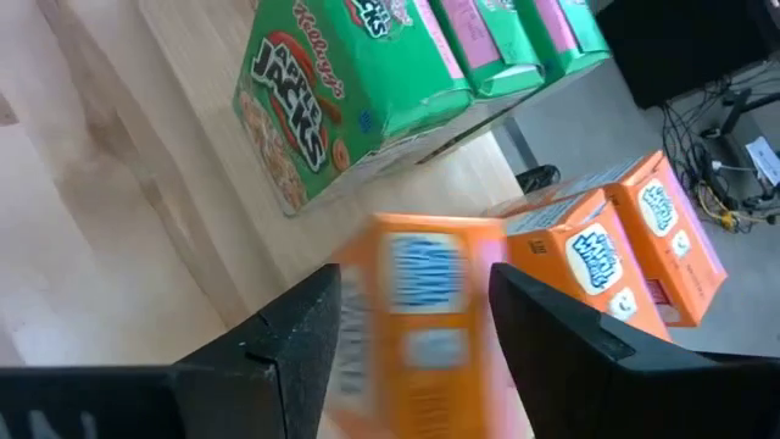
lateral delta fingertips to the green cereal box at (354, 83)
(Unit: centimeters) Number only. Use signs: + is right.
-2.1
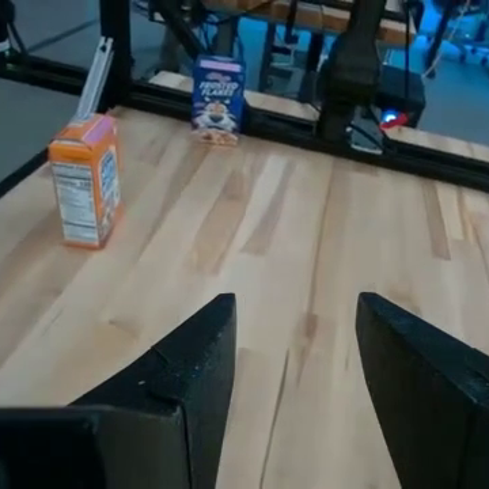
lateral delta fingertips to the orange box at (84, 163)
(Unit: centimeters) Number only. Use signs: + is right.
-17.4
